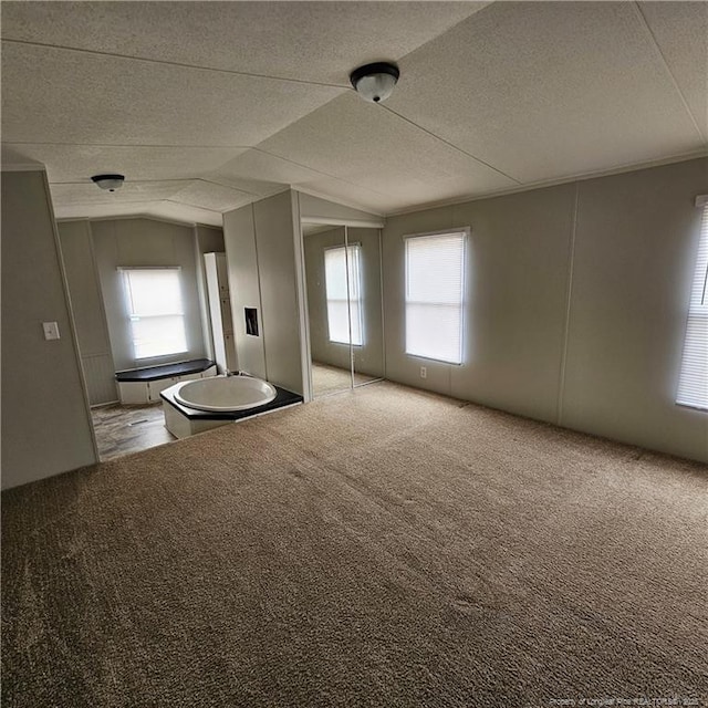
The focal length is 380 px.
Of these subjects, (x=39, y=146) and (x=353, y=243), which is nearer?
(x=39, y=146)

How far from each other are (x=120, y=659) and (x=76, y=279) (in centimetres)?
535

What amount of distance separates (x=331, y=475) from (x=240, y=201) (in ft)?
11.6

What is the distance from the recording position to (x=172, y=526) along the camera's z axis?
7.51 ft

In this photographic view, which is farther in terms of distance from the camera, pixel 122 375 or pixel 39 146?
pixel 122 375

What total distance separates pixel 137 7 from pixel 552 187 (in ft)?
10.5

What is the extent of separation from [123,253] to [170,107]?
4512 mm

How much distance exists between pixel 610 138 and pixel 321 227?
11.9ft

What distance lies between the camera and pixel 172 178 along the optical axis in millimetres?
3625

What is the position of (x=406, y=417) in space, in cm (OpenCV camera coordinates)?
(54, 65, 390)

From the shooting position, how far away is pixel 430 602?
1696 mm

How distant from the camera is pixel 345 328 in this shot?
18.1 feet

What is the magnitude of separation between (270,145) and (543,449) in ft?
10.7

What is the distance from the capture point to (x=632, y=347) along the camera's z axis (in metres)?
3.02

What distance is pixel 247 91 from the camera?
77.5 inches

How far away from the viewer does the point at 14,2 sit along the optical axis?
113 cm

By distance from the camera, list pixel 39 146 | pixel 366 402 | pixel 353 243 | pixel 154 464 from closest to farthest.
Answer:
1. pixel 39 146
2. pixel 154 464
3. pixel 366 402
4. pixel 353 243

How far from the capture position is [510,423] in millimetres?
3680

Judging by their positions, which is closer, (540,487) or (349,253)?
(540,487)

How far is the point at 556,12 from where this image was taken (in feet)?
4.86

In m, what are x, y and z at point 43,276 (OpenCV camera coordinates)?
(-2.24, -0.56, 2.74)

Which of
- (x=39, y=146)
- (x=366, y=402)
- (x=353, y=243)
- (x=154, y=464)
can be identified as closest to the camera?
(x=39, y=146)

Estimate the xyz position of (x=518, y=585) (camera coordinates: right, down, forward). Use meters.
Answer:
(0.77, 1.08, 1.78)
